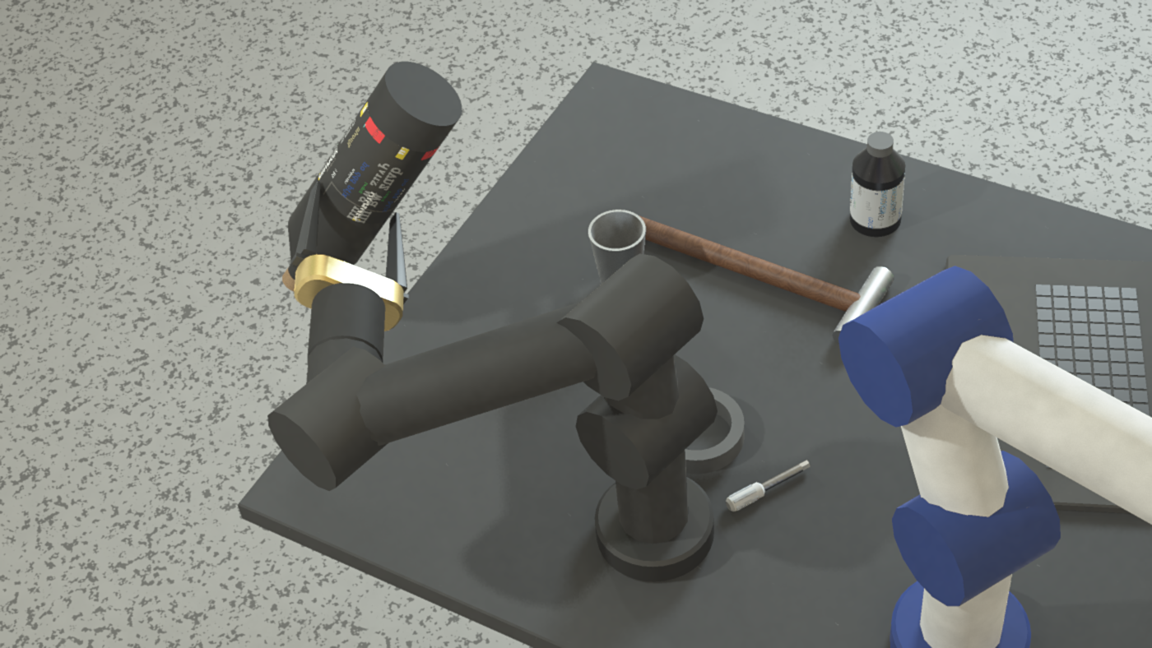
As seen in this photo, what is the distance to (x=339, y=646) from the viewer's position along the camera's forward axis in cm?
268.4

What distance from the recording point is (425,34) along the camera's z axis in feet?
11.861

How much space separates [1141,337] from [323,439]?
93.6 cm

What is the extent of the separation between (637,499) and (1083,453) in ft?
1.586

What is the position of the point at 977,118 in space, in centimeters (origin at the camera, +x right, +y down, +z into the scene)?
(73.0, -37.3, 333.3)

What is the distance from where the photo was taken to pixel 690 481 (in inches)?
75.63

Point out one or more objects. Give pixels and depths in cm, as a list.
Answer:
- screwdriver [760, 488]: 193.2 cm
- cup [615, 240]: 214.0 cm

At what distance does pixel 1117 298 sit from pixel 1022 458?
261 millimetres

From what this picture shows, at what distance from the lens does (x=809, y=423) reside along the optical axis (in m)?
2.004

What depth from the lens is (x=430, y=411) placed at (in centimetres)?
169.1

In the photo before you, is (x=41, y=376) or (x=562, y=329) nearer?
(x=562, y=329)

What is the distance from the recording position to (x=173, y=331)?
313.1 centimetres

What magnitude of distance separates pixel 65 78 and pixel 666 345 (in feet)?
7.498

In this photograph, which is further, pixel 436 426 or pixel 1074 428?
pixel 436 426

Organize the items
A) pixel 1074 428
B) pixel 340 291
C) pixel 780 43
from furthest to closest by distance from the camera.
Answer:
pixel 780 43
pixel 340 291
pixel 1074 428

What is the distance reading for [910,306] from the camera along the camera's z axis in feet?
5.091

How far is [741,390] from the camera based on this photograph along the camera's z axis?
2.043m

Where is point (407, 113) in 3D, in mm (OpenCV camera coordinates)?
(-167, -209, 1822)
